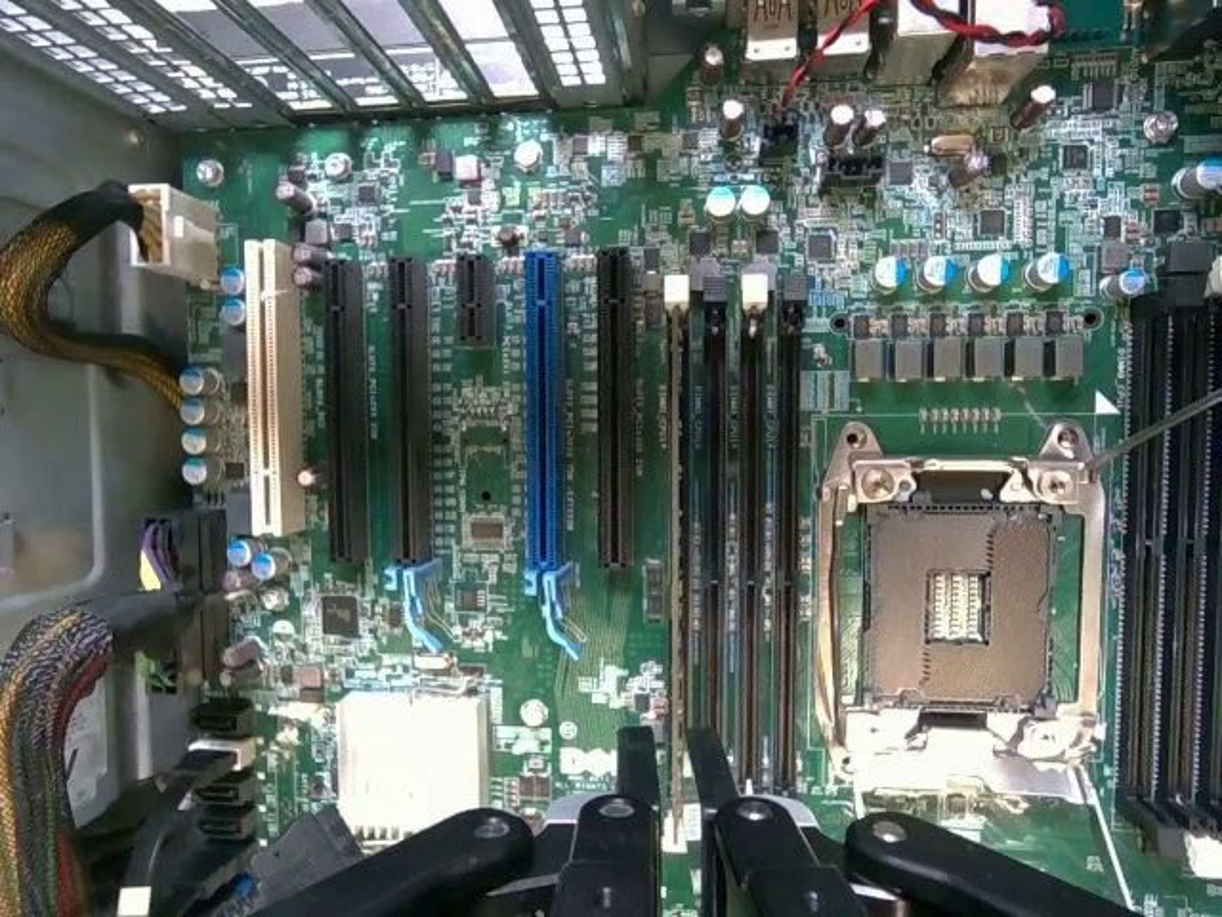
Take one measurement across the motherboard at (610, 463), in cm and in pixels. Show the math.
True size ≈ 28.6 cm
Endpoints: (188, 463), (1192, 463)
Size in pixels = 1192 − 188 = 1004 px
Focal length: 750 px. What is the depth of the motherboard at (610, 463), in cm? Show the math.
Distance from the camera = focal length × true size / size in pixels = 750 × 28.6 / 1004 = 21.4 cm
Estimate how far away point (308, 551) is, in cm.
23.4
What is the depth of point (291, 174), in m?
0.228
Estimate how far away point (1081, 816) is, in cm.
20.9
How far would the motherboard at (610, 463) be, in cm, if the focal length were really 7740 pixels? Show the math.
Distance from the camera = focal length × true size / size in pixels = 7740 × 28.6 / 1004 = 220.5 cm
